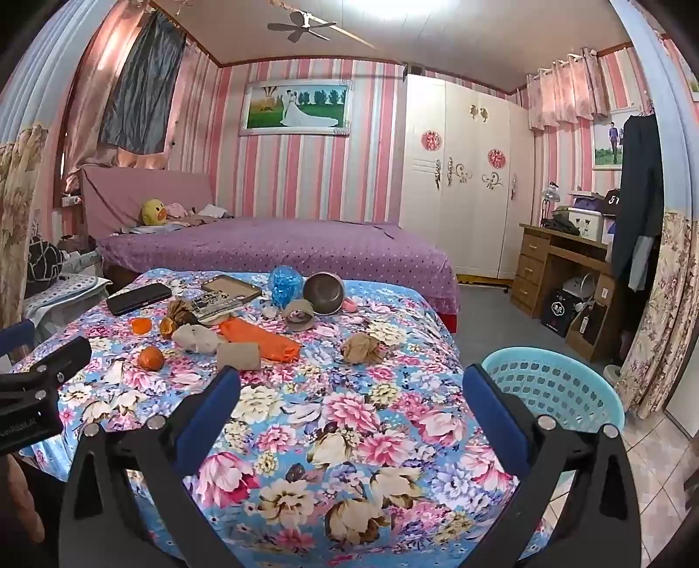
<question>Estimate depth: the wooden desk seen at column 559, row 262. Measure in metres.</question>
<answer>about 1.662 m</answer>
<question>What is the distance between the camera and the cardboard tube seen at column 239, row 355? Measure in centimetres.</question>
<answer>about 30.0 cm</answer>
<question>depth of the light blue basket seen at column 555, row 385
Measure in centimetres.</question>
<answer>about 34.9 cm</answer>
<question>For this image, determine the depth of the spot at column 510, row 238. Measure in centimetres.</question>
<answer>about 252.4 cm</answer>
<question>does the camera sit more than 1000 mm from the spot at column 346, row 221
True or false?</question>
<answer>true</answer>
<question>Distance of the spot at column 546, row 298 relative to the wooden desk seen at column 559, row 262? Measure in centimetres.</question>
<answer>about 31.1 cm</answer>
